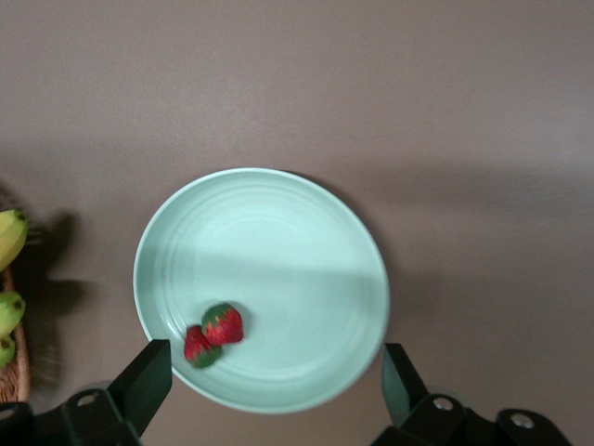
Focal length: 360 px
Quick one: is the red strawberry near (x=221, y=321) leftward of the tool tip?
yes

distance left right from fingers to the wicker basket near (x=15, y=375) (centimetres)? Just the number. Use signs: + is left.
+25.1

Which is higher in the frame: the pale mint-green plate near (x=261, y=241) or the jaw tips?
the pale mint-green plate near (x=261, y=241)

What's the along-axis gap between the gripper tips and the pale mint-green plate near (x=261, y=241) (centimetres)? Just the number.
12.7

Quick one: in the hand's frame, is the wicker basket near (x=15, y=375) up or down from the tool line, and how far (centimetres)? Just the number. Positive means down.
+8.8

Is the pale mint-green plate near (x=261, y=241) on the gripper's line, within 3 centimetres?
no

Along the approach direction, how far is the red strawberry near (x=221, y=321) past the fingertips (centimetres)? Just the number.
11.5

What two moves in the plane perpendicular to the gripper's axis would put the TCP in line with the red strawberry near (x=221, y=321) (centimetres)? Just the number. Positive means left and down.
(+5.1, +2.1)

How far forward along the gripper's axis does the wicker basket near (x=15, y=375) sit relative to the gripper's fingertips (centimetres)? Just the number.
15.6

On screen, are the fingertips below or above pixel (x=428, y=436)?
above

